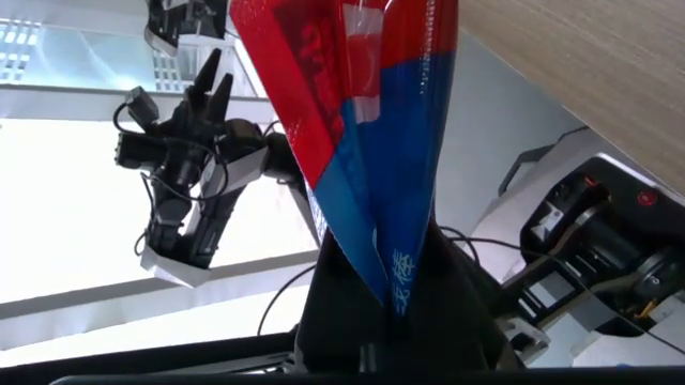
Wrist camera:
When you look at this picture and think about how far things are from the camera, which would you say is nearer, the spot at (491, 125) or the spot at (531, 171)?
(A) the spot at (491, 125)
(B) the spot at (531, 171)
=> (B) the spot at (531, 171)
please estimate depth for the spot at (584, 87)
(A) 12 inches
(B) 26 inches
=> (A) 12 inches
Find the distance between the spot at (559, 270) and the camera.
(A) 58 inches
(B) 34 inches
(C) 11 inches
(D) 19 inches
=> (B) 34 inches
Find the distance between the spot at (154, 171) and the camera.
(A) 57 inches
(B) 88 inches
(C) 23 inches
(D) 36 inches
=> (C) 23 inches
